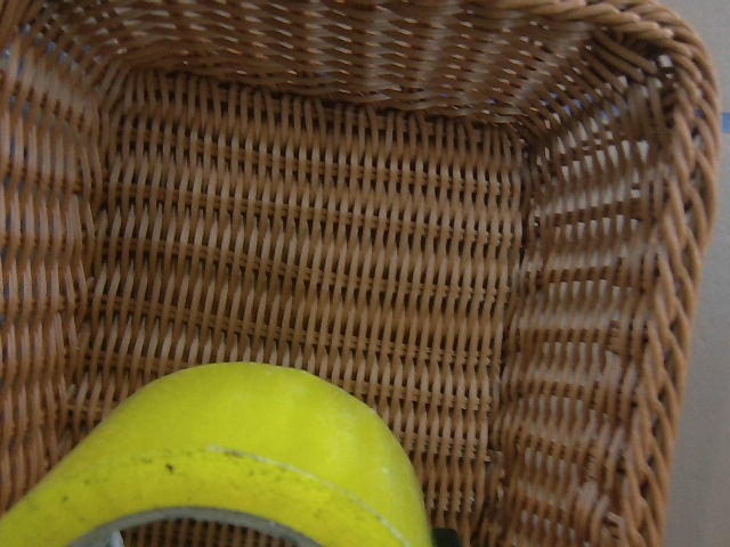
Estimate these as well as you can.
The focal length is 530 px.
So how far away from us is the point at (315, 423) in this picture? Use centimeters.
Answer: 12.4
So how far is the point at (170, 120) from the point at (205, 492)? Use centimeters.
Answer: 15.8
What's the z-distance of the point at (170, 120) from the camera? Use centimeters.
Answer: 21.2
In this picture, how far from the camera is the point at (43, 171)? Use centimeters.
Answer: 18.4
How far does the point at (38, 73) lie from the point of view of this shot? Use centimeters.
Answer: 17.7
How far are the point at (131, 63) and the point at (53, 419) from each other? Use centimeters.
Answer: 13.9
